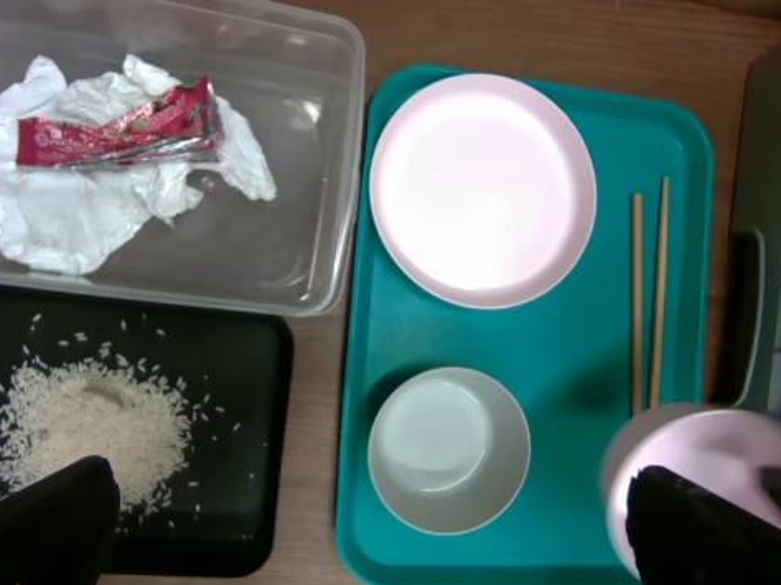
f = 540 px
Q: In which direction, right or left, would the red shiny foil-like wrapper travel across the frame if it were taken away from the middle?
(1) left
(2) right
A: (1) left
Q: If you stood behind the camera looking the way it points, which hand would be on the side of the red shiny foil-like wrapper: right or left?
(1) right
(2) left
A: (2) left
